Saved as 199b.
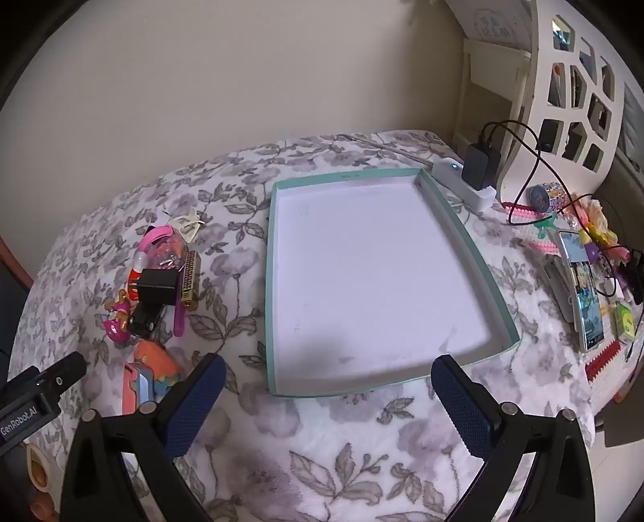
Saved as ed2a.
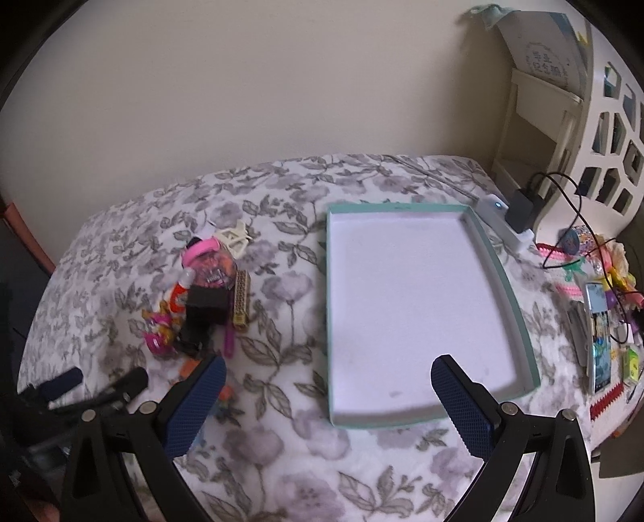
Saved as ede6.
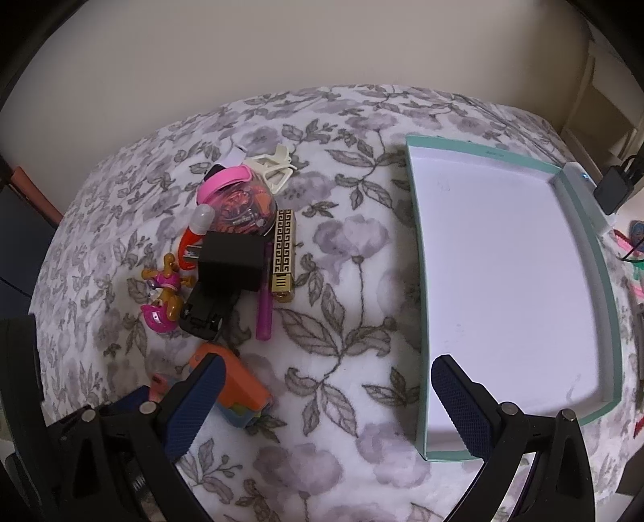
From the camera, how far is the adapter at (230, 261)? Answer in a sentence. Relative to the camera, the adapter at (230, 261) sits at a depth of 169 mm.
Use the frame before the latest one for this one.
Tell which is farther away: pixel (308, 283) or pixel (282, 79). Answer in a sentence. Out of pixel (308, 283) and pixel (282, 79), the one further from the camera is pixel (282, 79).
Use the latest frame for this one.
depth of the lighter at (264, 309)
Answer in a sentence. From the lens, the lighter at (264, 309) is about 180 mm away.
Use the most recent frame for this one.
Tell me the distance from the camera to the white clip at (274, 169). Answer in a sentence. The scene depth at the white clip at (274, 169) is 222 mm.
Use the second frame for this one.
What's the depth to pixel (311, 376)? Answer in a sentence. From where the picture was taken, pixel (311, 376) is about 243 mm away.
